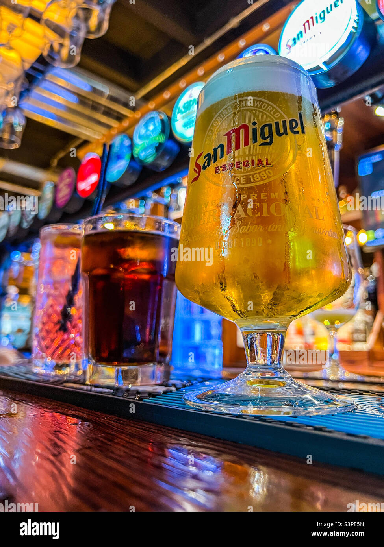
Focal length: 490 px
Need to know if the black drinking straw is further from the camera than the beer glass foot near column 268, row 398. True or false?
True
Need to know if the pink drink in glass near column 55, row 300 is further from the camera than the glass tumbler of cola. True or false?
True
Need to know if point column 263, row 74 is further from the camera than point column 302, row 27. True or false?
False
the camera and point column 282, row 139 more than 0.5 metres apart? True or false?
False
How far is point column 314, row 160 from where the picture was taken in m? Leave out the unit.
0.247
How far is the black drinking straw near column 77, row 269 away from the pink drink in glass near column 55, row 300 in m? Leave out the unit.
0.032
